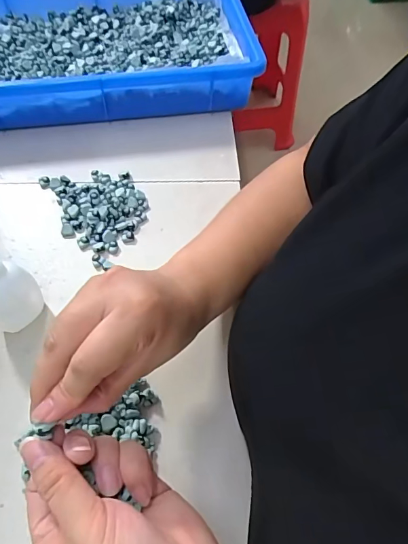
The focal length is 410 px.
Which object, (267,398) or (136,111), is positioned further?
(136,111)

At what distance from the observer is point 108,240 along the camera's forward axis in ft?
1.275

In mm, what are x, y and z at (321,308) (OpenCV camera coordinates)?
(60, 19, 217)

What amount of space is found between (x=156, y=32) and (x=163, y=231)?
34.1cm

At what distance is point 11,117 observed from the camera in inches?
18.20

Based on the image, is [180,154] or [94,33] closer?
[180,154]

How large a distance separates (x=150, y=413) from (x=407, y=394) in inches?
7.70

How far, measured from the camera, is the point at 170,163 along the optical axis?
0.464 meters

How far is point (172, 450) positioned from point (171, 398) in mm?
38

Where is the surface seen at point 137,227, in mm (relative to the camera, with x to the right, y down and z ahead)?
(-67, -43, 405)

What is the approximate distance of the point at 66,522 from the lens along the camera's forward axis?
181 mm

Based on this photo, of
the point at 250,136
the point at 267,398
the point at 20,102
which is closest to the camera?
the point at 267,398

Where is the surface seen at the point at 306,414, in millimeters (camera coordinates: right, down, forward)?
(50, 70, 201)

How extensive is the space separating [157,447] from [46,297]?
0.164m

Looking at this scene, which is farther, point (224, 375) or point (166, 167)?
point (166, 167)

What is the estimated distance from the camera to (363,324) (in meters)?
0.192

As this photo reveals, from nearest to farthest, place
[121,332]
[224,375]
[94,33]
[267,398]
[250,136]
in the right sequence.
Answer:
1. [121,332]
2. [267,398]
3. [224,375]
4. [94,33]
5. [250,136]

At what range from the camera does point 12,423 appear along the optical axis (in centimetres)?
29.2

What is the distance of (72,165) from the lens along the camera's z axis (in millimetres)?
451

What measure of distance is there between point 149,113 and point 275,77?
4.865 feet

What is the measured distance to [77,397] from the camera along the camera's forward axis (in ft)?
0.653

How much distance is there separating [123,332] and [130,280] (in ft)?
0.095

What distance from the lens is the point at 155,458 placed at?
0.287 m
